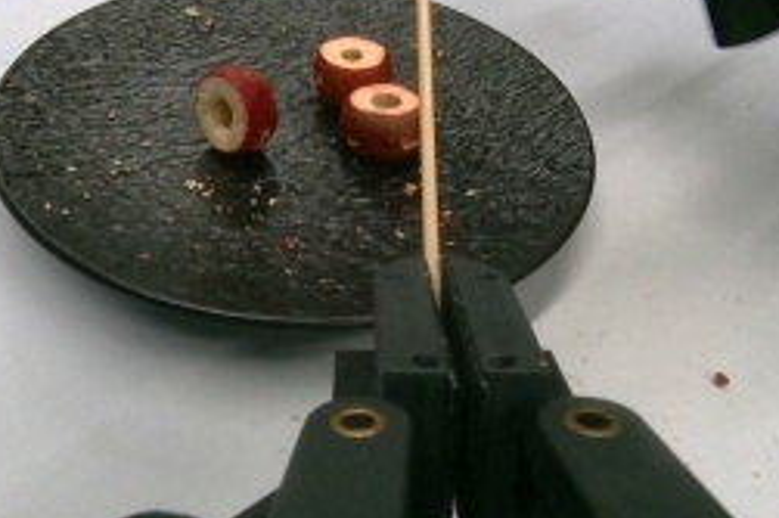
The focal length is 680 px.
Input: In the image, to move the round black textured plate at x=237, y=237 to the red cored fruit at x=237, y=94, is the direction down or up?
Output: up
Input: is the red cored fruit at x=237, y=94 farther from the camera than the thin wooden skewer at x=436, y=283 or closer? one word please
Output: farther
Input: Which side is the round black textured plate at x=237, y=237 on compared to the thin wooden skewer at x=436, y=283 in the image, right or left?
Output: left
Input: If the red cored fruit at x=237, y=94 is your reference, is the thin wooden skewer at x=436, y=283 up or down in this image?
Output: down
